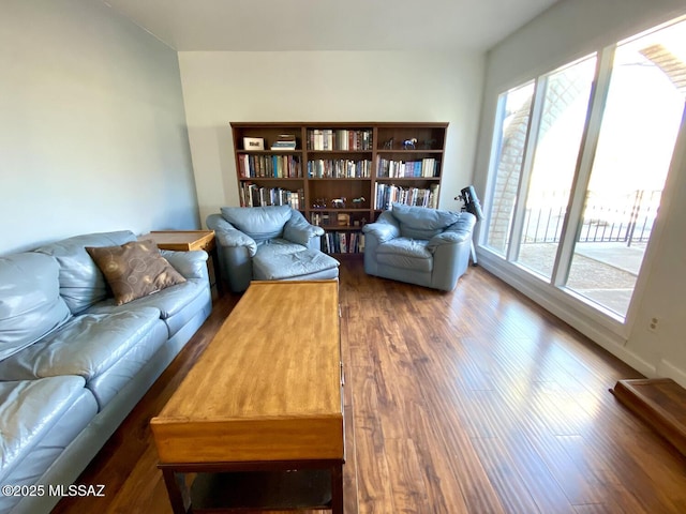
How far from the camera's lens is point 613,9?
6.57 ft

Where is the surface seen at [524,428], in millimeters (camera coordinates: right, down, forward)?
(910, 862, 1446)

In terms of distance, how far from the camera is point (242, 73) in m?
3.56

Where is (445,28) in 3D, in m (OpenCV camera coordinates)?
(1.03, -2.30, 2.90)

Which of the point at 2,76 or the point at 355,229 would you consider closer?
the point at 2,76

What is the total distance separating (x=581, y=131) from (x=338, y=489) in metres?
2.98

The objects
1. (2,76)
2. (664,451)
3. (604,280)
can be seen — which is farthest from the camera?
(604,280)

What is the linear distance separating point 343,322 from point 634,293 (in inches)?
79.7

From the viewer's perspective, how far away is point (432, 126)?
359cm

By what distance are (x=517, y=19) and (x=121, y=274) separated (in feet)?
13.1

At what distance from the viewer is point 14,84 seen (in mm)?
1736

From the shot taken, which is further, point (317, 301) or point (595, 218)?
point (595, 218)

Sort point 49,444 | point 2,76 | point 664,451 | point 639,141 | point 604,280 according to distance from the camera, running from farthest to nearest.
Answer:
1. point 604,280
2. point 639,141
3. point 2,76
4. point 664,451
5. point 49,444

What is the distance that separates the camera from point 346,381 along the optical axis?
5.79 feet

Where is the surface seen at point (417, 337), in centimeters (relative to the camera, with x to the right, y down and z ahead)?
(57, 62, 222)

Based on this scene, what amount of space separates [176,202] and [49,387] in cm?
268

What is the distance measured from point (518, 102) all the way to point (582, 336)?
2585 mm

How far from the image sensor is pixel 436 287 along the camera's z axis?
119 inches

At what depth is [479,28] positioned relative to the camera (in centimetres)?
290

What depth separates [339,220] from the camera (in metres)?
3.98

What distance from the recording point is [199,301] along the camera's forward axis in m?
2.18

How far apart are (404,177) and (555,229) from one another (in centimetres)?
203

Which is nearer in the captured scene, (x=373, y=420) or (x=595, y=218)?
(x=373, y=420)
